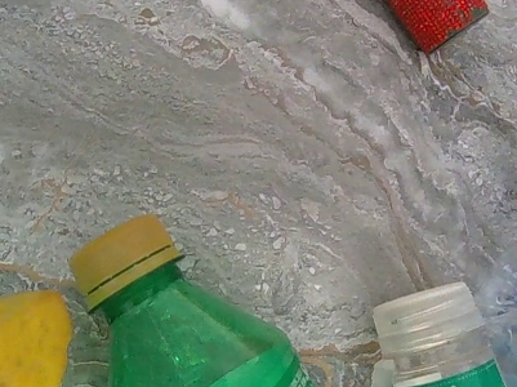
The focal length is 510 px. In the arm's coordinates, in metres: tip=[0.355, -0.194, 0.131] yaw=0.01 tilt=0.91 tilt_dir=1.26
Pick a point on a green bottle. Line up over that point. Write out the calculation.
Green bottle: at (196, 360)
Going straight down, the gripper lands at: (237, 326)
Offset right in the image: about -0.012 m
Offset up in the image: about -0.009 m
Image right, in the arm's axes = (cos(yaw), sin(yaw)) = (cos(0.01), sin(0.01)) = (1.000, 0.010)
Image up, in the arm's axes = (-sin(yaw), cos(yaw)) = (-0.010, 1.000)
Move = offset right * image right + offset up * image up = -0.012 * (1.000, 0.010) + (-0.009) * (-0.010, 1.000) = (-0.012, -0.009) m
Goal = tip + move = (0.355, -0.194) + (-0.012, -0.009) = (0.343, -0.203) m
Distance to move = sqrt((-0.012)^2 + (-0.009)^2) = 0.015 m
Lined up before the move (within 0.02 m)? 0.015 < 0.02, so yes
